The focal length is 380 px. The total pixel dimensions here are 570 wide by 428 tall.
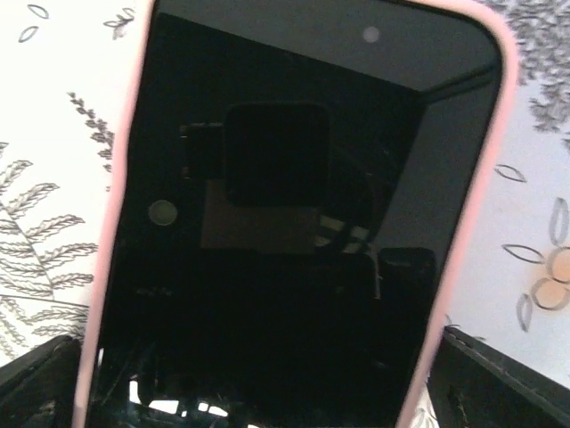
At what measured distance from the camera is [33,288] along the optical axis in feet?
0.289

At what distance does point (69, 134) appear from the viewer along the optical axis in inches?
3.29

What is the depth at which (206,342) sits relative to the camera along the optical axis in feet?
0.292

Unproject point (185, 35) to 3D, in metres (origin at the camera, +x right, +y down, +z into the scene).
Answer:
(-0.022, -0.039, 0.082)

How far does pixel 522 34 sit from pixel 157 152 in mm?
86

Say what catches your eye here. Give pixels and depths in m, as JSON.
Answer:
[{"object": "cased phone", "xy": [289, 223], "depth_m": 0.089}]

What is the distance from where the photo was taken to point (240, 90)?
0.276ft

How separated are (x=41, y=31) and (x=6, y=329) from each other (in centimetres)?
7.2

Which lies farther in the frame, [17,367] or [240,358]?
[240,358]

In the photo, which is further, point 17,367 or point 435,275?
point 435,275

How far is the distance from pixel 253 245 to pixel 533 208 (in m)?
0.067

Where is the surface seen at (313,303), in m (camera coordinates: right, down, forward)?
(0.006, 0.021, 0.091)

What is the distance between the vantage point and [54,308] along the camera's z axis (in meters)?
0.089

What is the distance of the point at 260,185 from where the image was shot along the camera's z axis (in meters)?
0.087

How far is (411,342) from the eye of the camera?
0.096 m

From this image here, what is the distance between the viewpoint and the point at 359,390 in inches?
3.71
